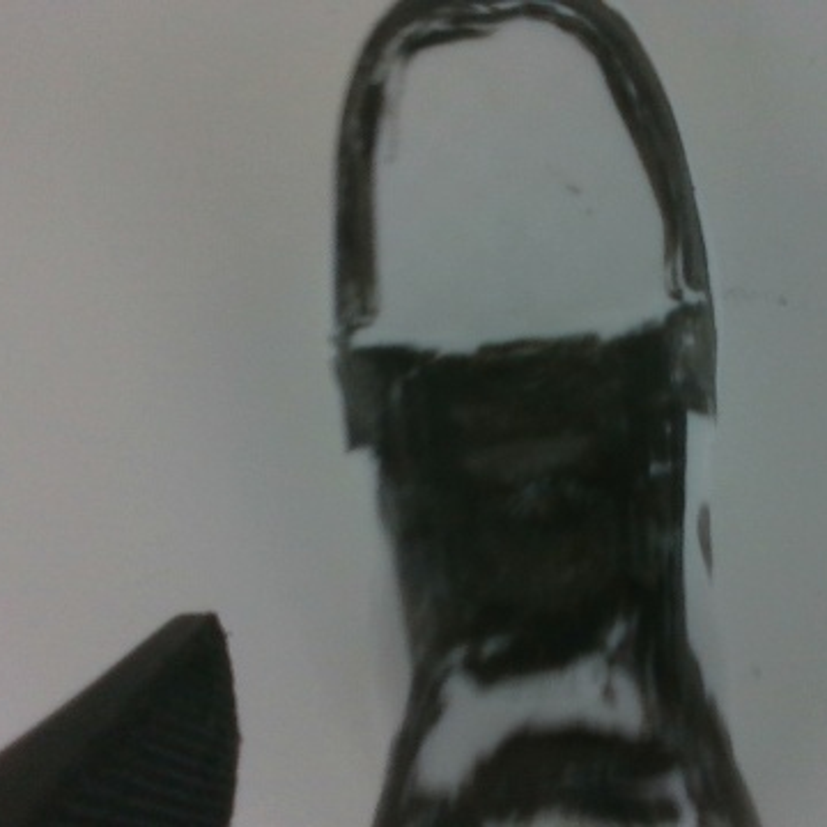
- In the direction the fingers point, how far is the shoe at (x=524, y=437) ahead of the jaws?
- Along where the gripper points, the separation between its tips and the shoe at (x=524, y=437) is 1.9 cm.
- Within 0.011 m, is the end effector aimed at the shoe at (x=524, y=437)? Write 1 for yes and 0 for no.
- 0
